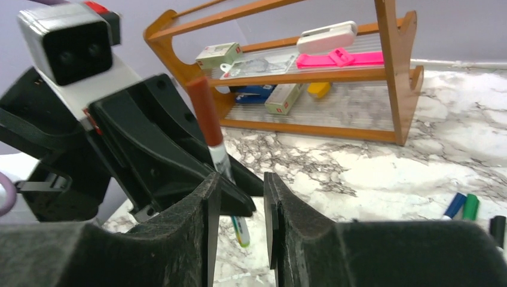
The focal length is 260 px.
Is the gripper located left or right of the wooden rack at pixel (395,29) in the camera view?
left
Assuming the fingertips can cover 19 inches in a straight line, is the green pen cap at pixel (470,207) too far for them to reach?
Nope
